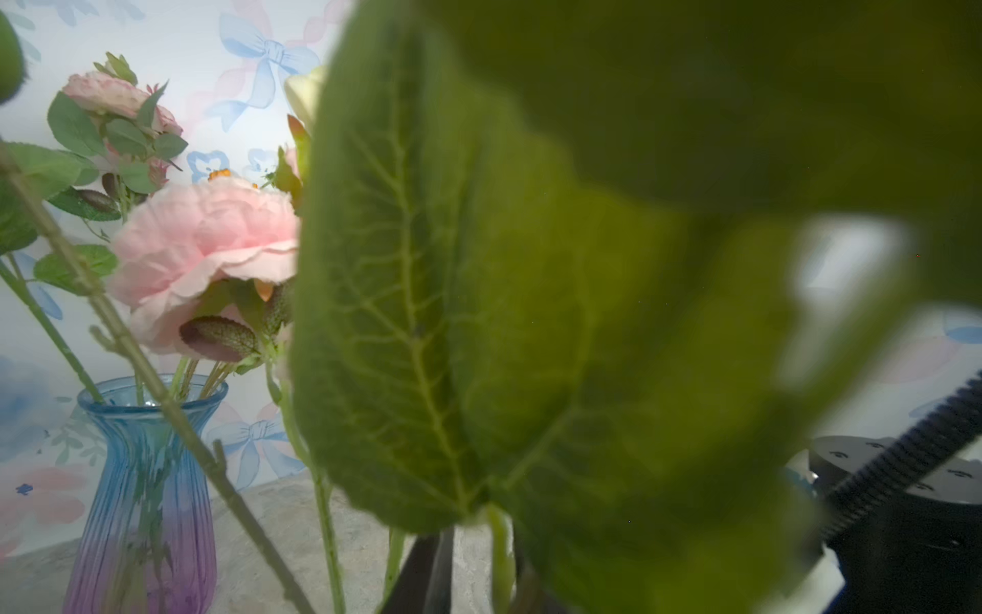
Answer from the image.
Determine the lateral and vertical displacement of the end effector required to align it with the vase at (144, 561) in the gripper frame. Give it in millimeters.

298 to the left, 231 down

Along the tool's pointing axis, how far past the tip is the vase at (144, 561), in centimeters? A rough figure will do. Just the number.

12

